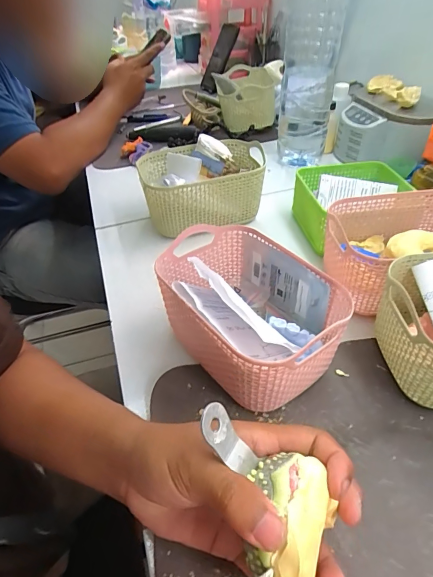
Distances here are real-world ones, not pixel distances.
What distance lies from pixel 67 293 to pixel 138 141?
33.9 cm

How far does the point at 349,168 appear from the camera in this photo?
20.87 inches

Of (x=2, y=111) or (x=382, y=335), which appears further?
(x=2, y=111)

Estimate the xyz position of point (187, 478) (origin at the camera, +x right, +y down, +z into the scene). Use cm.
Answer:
(-1.5, 10.1, 19.8)

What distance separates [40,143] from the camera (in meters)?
0.647

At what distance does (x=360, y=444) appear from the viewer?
29.3 centimetres

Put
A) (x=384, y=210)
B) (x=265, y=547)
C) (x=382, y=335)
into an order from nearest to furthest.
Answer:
(x=265, y=547)
(x=382, y=335)
(x=384, y=210)

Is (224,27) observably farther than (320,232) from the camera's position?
Yes

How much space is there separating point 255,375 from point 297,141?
535 millimetres

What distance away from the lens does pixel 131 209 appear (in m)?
0.572

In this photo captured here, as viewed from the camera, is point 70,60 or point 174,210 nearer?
point 174,210

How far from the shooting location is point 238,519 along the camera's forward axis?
179mm

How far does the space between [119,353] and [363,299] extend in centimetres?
25.5

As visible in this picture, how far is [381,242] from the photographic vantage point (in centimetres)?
43.5

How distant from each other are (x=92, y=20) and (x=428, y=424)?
1073mm

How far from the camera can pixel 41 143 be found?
2.124ft

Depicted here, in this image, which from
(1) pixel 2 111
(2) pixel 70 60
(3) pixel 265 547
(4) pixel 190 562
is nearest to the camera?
(3) pixel 265 547

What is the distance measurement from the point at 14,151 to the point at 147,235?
311 mm

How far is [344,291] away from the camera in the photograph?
30.6cm

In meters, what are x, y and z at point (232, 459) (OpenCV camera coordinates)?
(0.009, 0.094, 0.203)

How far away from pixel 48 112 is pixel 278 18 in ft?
2.257

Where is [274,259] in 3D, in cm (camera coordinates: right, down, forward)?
(5.7, -2.8, 36.7)

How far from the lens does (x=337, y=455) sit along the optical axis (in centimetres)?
21.4
